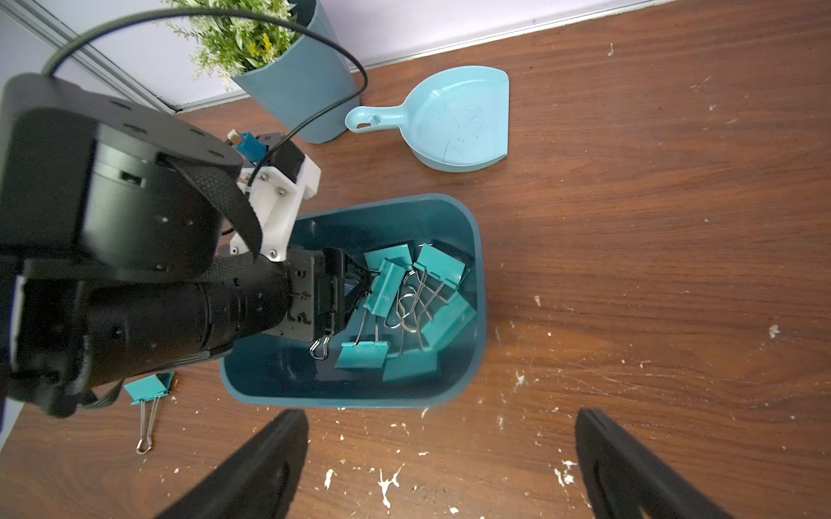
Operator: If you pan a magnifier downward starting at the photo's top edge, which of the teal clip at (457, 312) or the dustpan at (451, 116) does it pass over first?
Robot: The dustpan.
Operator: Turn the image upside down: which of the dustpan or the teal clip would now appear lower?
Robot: The dustpan.
